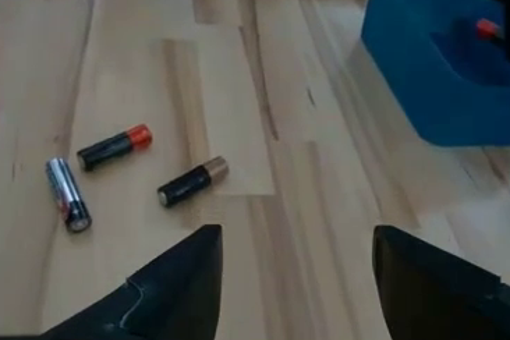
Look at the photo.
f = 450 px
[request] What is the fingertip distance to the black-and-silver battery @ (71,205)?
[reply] Approximately 0.184 metres
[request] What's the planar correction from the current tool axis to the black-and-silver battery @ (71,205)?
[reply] 0.114 metres to the left, 0.054 metres down
